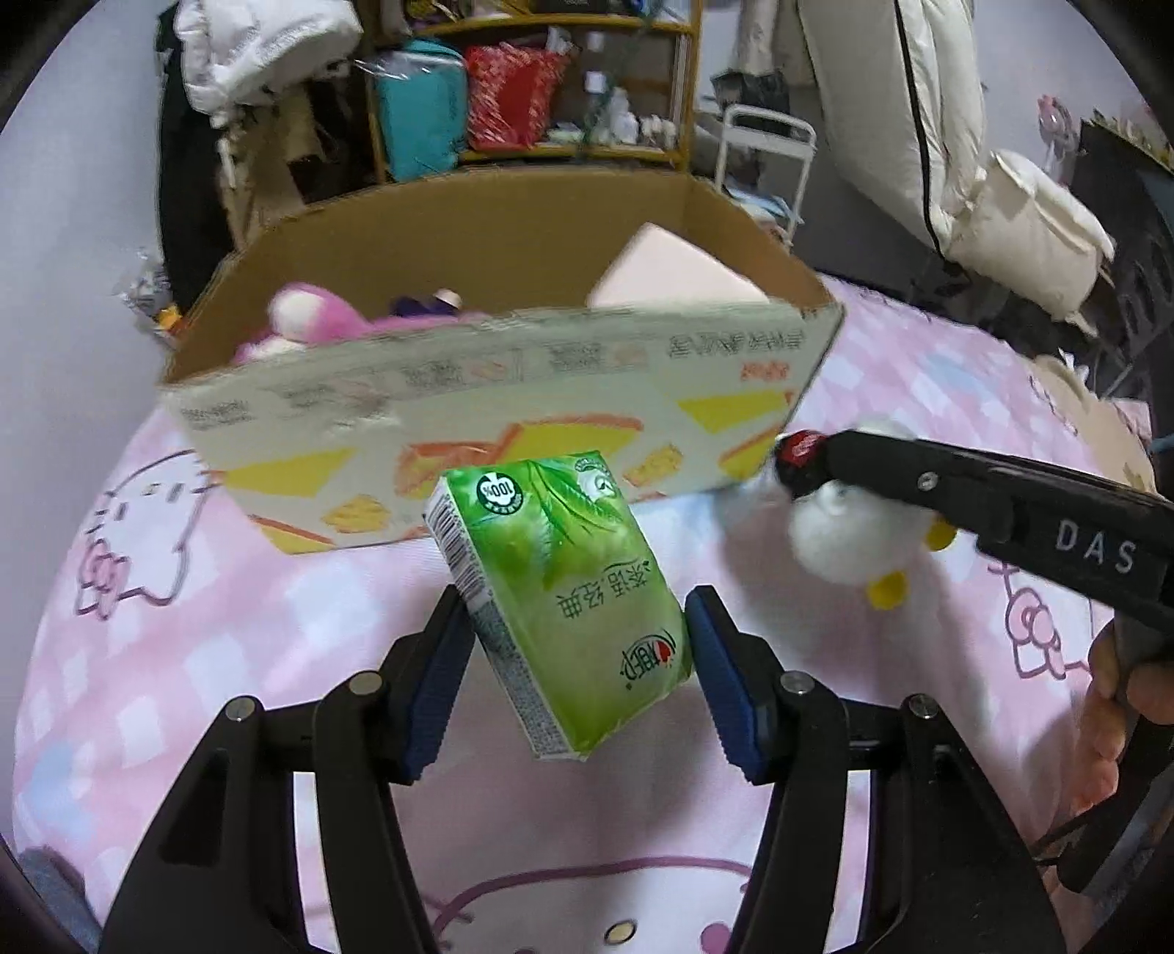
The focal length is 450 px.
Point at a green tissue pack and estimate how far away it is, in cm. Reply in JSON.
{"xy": [577, 614], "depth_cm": 9.8}
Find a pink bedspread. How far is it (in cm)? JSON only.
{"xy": [629, 836], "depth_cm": 12.7}
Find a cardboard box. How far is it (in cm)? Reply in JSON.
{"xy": [332, 445], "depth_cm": 13.5}
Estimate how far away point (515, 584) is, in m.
0.096
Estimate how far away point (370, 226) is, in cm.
19.7
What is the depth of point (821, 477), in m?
0.134
